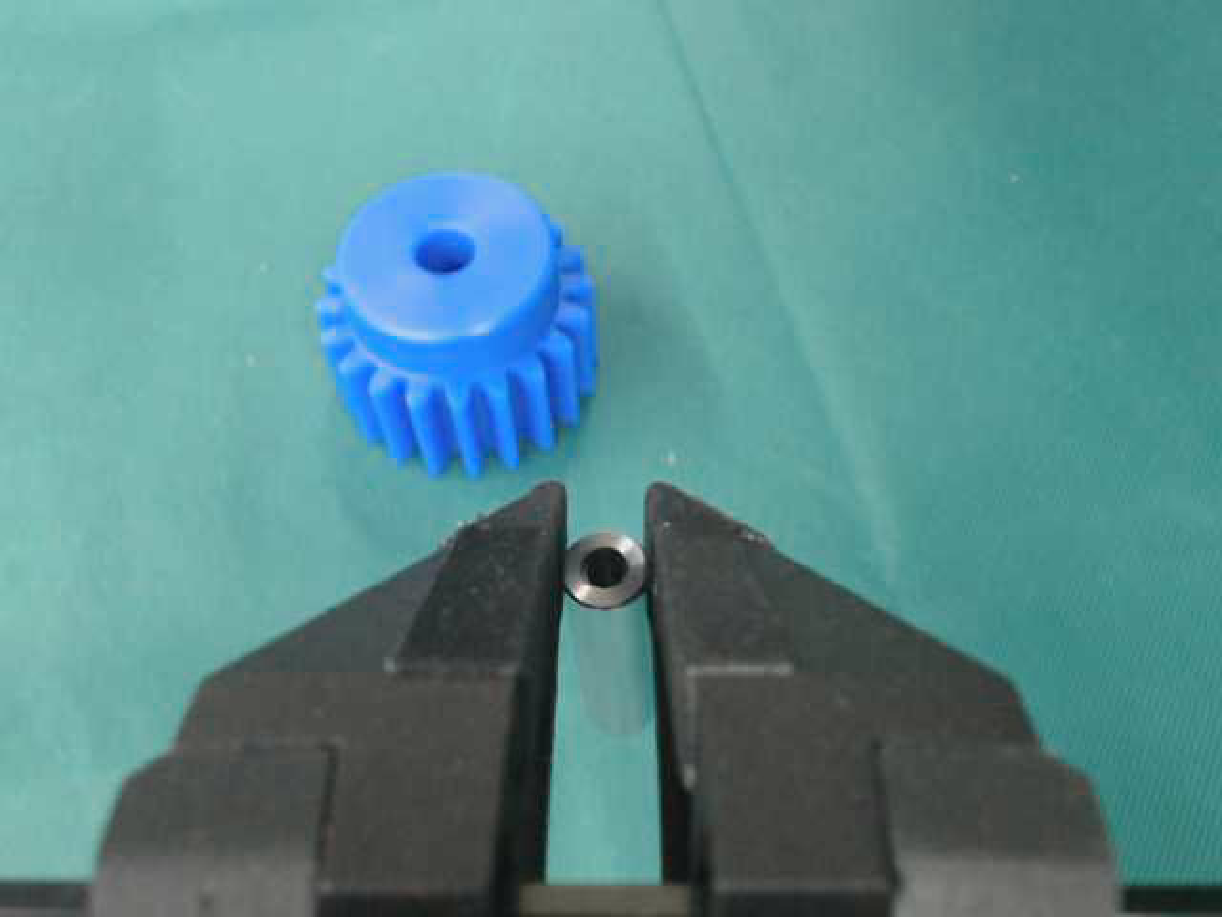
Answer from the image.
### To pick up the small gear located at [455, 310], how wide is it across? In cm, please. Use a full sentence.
The real-world width of the small gear located at [455, 310] is close to 6.2 centimetres.

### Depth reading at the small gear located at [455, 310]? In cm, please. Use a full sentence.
The small gear located at [455, 310] sits 26.7 centimetres from the camera.

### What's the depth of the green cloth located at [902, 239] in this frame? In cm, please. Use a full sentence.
The green cloth located at [902, 239] has a depth from the camera of 32.9 centimetres.

